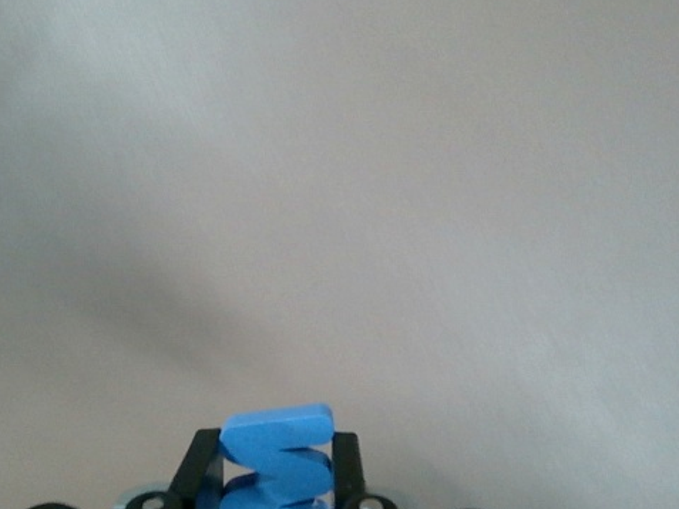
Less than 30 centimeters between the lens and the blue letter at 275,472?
yes
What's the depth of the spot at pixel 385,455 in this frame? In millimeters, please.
268 millimeters
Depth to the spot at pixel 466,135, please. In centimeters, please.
26.8 centimeters
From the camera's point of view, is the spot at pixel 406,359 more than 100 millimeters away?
yes
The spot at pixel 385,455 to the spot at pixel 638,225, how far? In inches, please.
6.5 inches
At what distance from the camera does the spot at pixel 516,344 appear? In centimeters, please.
27.0 centimeters
